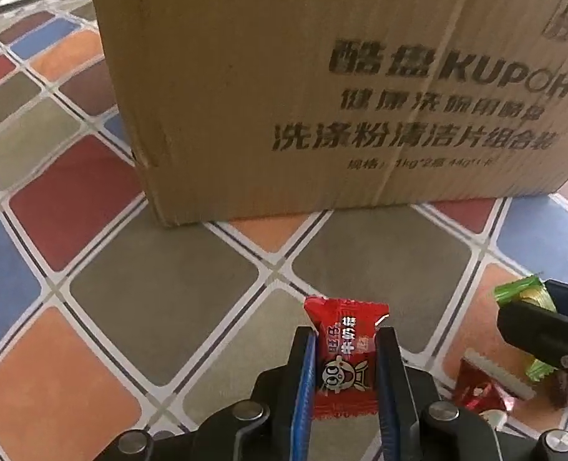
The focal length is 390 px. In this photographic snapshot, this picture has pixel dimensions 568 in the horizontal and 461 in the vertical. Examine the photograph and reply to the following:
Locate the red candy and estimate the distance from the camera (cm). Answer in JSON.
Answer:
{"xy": [345, 360], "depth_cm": 11.2}

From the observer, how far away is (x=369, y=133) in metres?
0.14

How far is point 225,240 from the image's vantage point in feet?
0.57

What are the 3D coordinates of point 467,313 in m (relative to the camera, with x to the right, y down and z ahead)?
(0.082, 0.038, 0.156)

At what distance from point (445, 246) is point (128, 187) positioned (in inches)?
6.47

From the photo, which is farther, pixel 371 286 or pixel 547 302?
pixel 371 286

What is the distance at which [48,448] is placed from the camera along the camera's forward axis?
0.383 feet

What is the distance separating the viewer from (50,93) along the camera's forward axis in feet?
0.78

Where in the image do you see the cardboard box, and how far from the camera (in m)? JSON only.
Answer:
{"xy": [381, 66], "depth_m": 0.109}

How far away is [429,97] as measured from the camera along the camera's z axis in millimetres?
122

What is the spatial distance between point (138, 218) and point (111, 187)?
0.03 m

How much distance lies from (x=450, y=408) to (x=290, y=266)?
10.2 centimetres

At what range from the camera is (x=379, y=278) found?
16.5cm

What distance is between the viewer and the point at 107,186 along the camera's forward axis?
189 mm

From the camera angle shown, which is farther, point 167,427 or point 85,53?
point 85,53

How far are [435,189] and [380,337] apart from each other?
94mm

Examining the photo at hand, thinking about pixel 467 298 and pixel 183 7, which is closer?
pixel 183 7

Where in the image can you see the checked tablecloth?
(5, 316)

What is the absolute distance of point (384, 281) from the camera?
6.48 inches

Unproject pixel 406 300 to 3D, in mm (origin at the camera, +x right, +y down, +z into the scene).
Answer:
(53, 31, 159)
